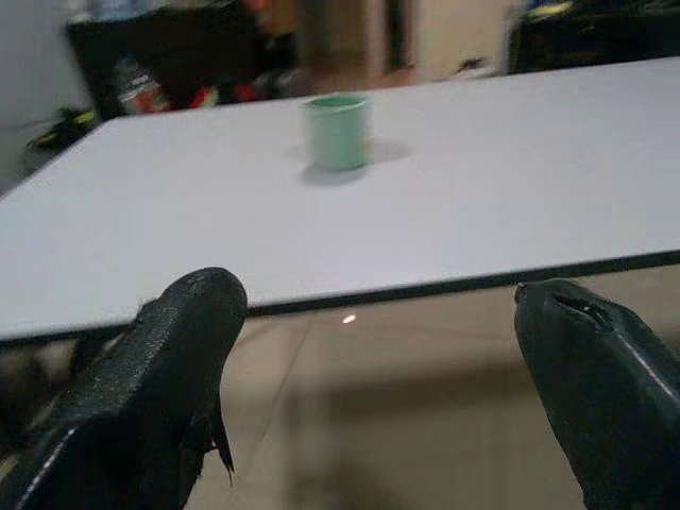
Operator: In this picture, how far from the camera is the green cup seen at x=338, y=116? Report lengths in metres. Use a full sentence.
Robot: The camera is separated from the green cup seen at x=338, y=116 by 0.460 metres.
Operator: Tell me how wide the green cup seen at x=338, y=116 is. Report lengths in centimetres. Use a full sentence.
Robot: Width-wise, the green cup seen at x=338, y=116 comes in at 6.7 centimetres.
